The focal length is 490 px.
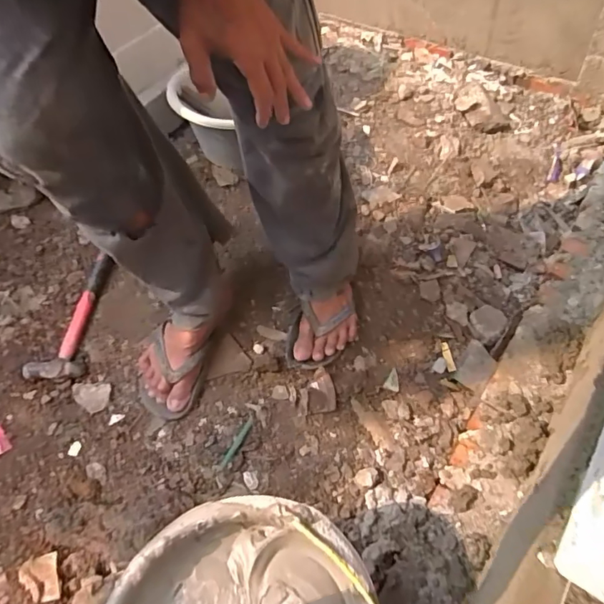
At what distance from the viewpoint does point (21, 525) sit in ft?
2.643

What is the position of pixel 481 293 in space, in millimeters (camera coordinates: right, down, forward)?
(359, -18, 903)

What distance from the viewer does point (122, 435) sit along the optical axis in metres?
0.846

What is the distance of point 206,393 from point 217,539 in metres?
0.280

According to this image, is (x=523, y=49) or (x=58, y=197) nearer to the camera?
(x=58, y=197)

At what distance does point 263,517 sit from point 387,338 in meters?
0.408

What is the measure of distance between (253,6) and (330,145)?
21.2cm

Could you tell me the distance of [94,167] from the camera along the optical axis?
565mm

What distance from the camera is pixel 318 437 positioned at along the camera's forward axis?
80.2cm

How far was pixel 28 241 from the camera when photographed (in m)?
1.047

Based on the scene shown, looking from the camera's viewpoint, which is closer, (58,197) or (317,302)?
(58,197)

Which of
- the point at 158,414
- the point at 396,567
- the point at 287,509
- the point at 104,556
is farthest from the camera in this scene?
the point at 158,414

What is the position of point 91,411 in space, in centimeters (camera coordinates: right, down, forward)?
(-31.7, 16.9, 87.0)

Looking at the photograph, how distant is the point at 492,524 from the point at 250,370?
1.473ft

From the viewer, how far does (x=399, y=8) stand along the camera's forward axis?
1179 millimetres

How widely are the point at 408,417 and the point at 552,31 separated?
931 millimetres

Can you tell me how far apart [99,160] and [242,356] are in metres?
0.421

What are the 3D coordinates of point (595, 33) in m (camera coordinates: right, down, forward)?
(0.649, -0.594, 0.925)

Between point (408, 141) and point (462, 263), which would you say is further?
point (408, 141)

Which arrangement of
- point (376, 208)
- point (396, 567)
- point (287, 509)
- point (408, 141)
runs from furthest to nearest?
point (408, 141), point (376, 208), point (396, 567), point (287, 509)

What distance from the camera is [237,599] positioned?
0.585 m

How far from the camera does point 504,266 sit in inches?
36.47

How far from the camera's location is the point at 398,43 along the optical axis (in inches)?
49.10
